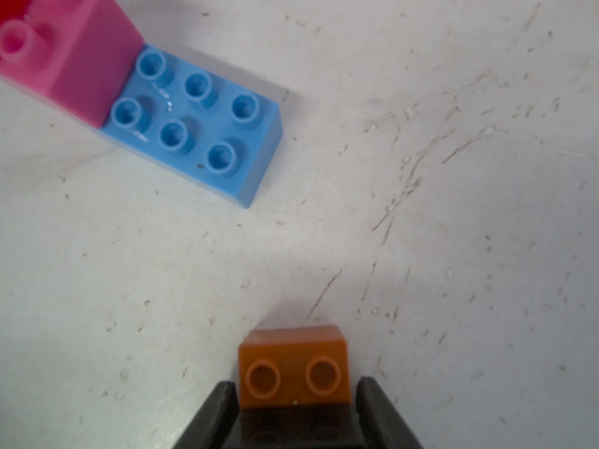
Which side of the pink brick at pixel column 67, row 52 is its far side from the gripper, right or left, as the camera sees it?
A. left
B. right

A

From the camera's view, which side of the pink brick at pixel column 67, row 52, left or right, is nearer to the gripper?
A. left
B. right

B

